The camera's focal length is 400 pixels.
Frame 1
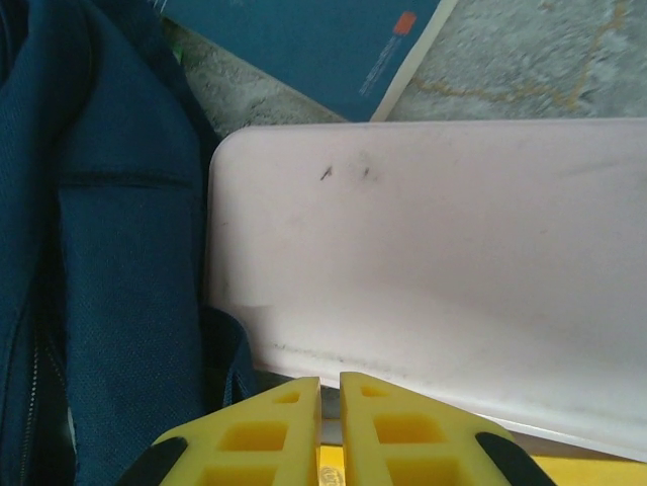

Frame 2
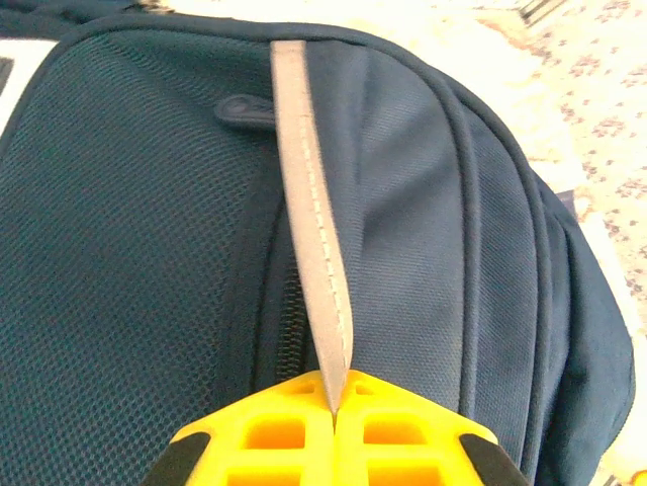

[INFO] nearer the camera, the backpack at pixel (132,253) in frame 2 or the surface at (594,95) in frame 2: The backpack at pixel (132,253) in frame 2.
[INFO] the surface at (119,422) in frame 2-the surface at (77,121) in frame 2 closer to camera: The surface at (119,422) in frame 2.
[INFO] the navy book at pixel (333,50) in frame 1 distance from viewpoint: 14.8 centimeters.
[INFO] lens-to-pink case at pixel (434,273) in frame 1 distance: 11.8 centimeters.
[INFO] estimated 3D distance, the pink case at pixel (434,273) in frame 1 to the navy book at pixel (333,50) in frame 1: 9.2 centimeters.
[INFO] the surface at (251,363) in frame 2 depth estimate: 10.2 centimeters.
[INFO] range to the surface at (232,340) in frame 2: 10.4 centimeters.
